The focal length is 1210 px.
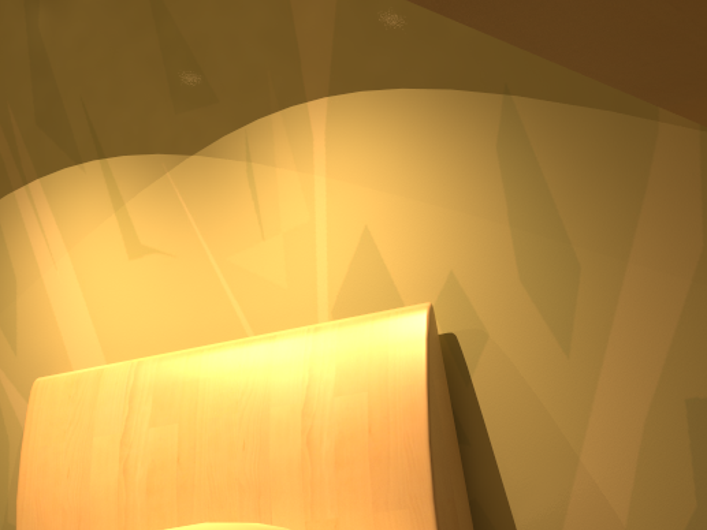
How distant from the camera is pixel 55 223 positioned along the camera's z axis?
9.61ft

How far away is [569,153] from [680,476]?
65 cm

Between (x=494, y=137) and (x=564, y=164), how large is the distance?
157mm

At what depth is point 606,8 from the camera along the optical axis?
441 millimetres

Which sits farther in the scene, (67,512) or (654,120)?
(67,512)

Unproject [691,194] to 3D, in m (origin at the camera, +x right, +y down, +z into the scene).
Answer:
(0.63, -0.13, 2.22)

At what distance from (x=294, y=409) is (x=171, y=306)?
46 cm

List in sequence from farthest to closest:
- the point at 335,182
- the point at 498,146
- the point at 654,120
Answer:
the point at 335,182, the point at 498,146, the point at 654,120

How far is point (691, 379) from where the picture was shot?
2232mm

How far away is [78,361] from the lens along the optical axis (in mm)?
2905

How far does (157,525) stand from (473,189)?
957mm

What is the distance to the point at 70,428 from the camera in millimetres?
2767

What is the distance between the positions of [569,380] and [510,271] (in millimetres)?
246

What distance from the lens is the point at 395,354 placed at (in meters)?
2.41

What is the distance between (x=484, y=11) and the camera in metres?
0.42

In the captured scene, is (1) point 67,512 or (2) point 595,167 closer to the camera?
(2) point 595,167

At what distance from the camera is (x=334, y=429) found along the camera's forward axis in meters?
2.42

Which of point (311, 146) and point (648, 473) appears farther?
point (311, 146)

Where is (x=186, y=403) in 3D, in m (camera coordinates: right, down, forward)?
(-0.35, 0.29, 2.63)

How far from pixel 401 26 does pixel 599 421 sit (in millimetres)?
899

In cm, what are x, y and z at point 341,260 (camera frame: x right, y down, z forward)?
(-2, -1, 258)

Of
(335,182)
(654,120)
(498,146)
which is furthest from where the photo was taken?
(335,182)

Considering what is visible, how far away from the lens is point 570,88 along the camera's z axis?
2.33m
